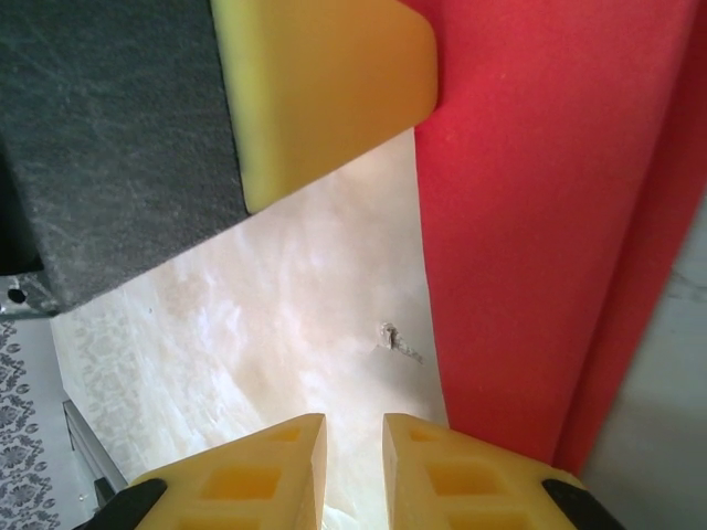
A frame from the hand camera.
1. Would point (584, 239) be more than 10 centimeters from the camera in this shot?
No.
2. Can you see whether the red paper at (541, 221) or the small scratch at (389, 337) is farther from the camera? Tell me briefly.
The small scratch sits farther back.
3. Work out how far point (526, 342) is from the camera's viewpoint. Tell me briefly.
It's about 7.6 centimeters away.
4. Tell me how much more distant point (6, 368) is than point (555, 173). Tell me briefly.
Approximately 48.1 centimeters.
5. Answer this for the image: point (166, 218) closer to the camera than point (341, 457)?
Yes.
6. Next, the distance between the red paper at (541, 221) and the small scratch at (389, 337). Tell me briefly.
Roughly 4.5 centimeters.
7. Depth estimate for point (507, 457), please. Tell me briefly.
It's roughly 7.0 centimeters from the lens.
